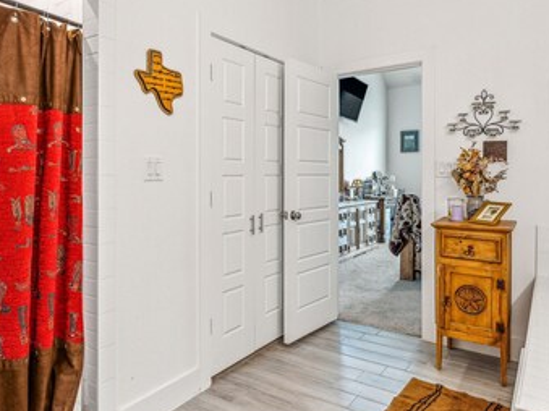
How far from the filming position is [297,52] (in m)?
3.34

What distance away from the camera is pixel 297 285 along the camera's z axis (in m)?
3.17

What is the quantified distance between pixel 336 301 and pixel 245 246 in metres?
1.24

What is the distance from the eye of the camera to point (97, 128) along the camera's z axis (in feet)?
6.10

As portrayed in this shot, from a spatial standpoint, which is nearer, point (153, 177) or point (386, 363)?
point (153, 177)

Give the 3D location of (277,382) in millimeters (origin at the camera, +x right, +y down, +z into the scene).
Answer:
(9, 1054, 2662)

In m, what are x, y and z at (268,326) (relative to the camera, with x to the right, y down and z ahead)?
(-0.06, 0.86, 3.16)

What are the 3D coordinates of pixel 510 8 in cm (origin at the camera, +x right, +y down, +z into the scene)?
(156, -132, 289)

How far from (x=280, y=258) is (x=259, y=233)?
0.35m

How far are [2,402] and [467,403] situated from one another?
2278 mm

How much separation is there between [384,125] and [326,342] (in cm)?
596

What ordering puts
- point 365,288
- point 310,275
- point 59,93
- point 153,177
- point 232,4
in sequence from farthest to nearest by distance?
1. point 365,288
2. point 310,275
3. point 232,4
4. point 153,177
5. point 59,93

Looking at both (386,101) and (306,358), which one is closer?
(306,358)

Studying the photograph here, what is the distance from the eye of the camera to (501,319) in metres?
2.69

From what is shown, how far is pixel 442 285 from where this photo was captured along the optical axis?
113 inches

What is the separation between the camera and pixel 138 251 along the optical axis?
2095 millimetres

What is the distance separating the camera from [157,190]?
218cm

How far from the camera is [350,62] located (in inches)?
137

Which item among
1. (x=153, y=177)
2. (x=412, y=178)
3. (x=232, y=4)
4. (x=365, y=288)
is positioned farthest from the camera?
(x=412, y=178)

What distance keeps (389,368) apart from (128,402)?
1644mm

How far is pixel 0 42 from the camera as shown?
5.32 feet

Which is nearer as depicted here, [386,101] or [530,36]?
[530,36]

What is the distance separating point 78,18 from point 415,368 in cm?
282
